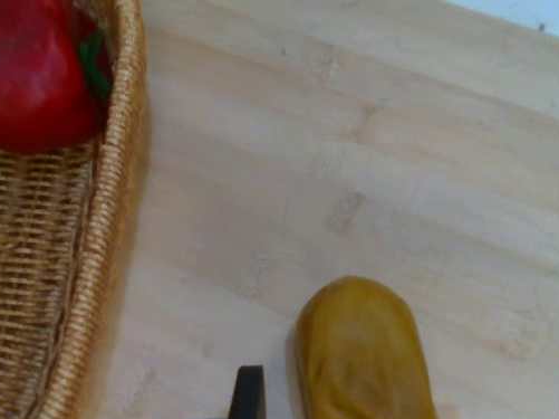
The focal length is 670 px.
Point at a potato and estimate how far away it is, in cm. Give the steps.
Position in the image: (364, 379)
Edges: (303, 397), (428, 375)
Size in pixels = √((428 − 303)² + (397 − 375)²) = 127 px
True size ≈ 4.8 cm
Distance = focal length × true size ÷ size in pixels = 670 × 4.8 ÷ 127 = 25.3 cm
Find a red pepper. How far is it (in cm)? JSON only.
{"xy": [29, 69], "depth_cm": 29.2}
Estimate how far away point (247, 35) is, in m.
0.371
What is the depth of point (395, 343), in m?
0.256
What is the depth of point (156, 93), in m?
0.366
